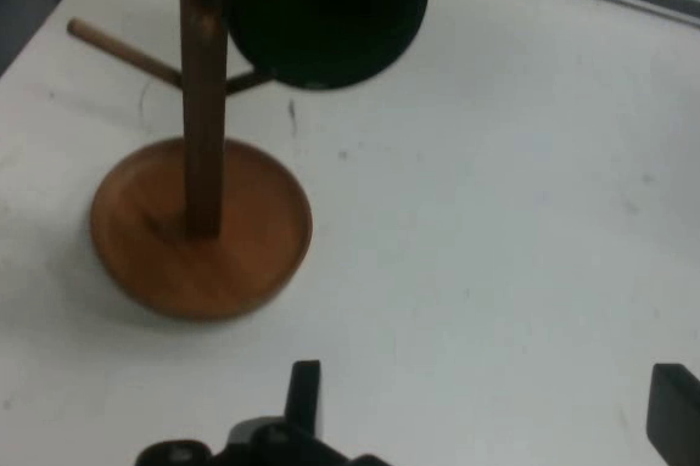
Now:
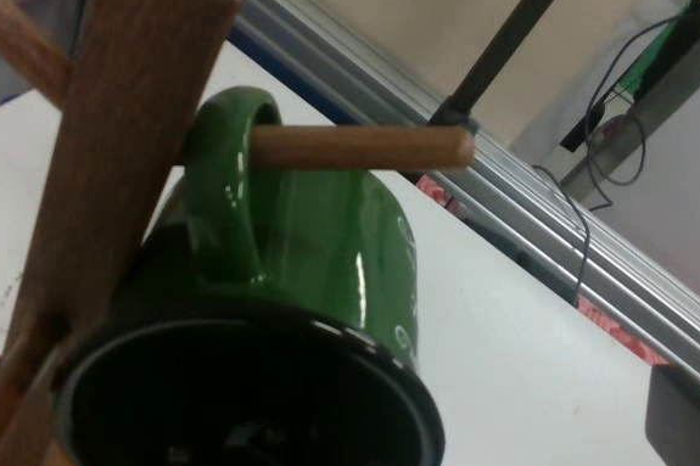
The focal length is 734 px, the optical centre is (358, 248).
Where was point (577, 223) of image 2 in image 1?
out of view
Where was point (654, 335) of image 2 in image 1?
[645, 3]
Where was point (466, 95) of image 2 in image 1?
out of view
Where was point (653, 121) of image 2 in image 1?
out of view
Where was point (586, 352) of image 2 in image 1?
[577, 19]
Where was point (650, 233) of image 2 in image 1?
out of view
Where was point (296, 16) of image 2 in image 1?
out of view
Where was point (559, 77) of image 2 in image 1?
out of view
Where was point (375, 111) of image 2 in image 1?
out of view
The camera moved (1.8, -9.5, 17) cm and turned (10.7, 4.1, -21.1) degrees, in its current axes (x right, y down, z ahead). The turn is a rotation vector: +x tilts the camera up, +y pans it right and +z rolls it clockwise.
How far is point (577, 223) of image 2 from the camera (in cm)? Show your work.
Same point in image 1: out of view, so can't triangulate
Estimated depth ≈ 85.9 cm
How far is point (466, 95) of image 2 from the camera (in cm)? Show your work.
Same point in image 1: out of view, so can't triangulate
Estimated depth ≈ 68.5 cm
